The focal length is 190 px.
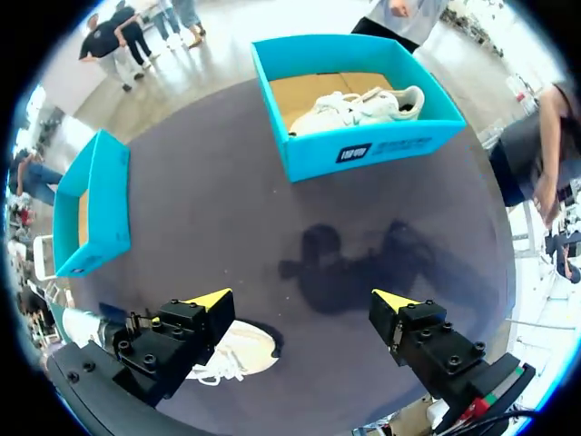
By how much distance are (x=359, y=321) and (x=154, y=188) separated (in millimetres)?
522

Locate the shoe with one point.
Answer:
[238, 355]

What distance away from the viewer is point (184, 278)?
31.6 cm

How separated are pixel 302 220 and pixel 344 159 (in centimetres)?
12.9

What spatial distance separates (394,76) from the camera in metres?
0.369

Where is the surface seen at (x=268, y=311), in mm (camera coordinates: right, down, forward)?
(-63, 158, 315)

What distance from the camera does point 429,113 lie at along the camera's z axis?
324mm

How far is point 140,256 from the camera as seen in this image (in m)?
0.317

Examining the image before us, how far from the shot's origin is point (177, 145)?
1.171ft

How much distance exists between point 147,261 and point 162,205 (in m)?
0.131

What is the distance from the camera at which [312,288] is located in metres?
0.324

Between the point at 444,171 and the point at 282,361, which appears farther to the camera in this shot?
the point at 444,171

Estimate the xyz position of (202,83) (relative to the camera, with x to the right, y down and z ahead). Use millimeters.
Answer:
(-974, -1362, 1295)

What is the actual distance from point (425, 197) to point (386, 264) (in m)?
0.176

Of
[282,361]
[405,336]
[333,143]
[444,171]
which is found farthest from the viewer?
[444,171]

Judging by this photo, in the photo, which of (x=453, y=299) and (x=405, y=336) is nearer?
(x=405, y=336)

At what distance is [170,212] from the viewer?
1.096 feet

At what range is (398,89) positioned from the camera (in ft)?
1.252
